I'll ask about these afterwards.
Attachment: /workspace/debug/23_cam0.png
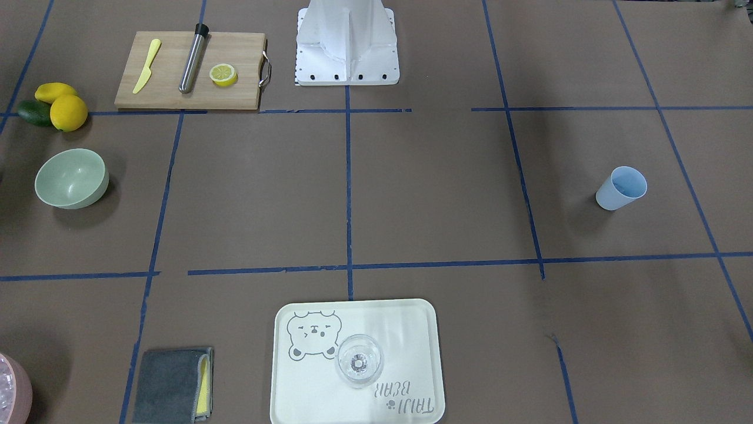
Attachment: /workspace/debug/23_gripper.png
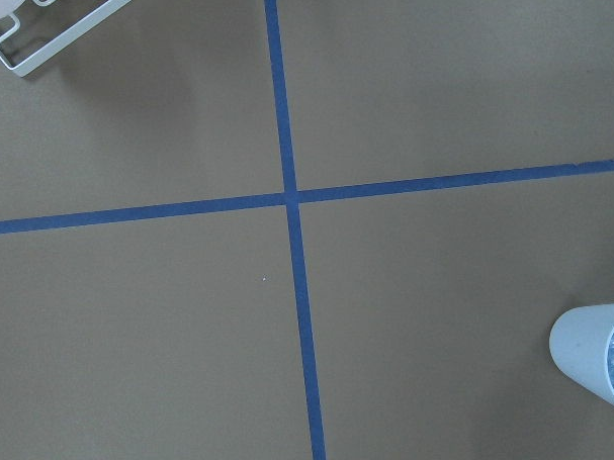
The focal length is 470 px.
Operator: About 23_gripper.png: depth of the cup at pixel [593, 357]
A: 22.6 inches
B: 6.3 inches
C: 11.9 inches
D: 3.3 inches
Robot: C: 11.9 inches
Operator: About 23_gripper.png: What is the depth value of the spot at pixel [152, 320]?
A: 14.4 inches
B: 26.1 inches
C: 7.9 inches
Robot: A: 14.4 inches
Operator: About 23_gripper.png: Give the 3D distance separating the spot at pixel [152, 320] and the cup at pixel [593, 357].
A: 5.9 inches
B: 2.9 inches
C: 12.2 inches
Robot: C: 12.2 inches
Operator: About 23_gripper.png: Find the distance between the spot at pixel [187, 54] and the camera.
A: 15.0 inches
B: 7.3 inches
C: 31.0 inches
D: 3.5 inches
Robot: A: 15.0 inches
